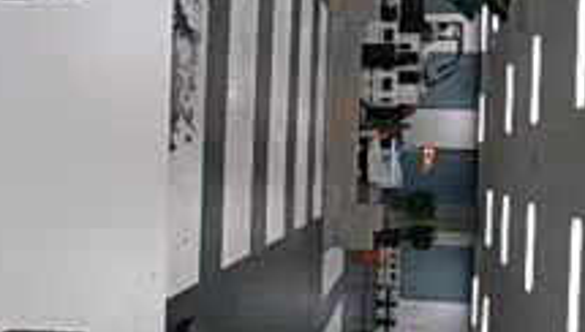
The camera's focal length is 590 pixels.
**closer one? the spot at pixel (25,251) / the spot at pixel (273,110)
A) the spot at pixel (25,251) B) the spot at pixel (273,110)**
A

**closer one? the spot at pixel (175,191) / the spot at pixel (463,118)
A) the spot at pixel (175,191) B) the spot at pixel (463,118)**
A

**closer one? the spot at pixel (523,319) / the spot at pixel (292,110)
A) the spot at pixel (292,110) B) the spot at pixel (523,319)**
A

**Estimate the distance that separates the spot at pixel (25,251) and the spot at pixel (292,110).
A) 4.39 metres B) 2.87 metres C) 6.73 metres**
A

